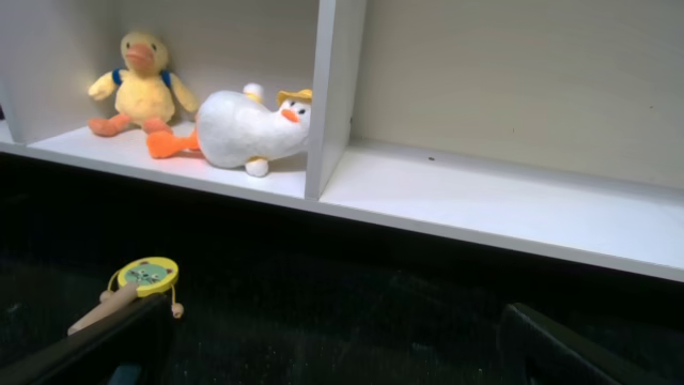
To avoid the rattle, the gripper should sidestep right.
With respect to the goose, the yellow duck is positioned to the left in the frame.
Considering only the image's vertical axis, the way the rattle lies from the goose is down.
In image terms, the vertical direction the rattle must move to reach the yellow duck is up.
